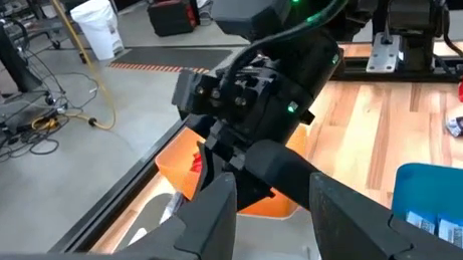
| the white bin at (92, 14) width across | 0.41 m |
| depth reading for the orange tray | 0.48 m |
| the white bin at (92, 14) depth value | 3.60 m |
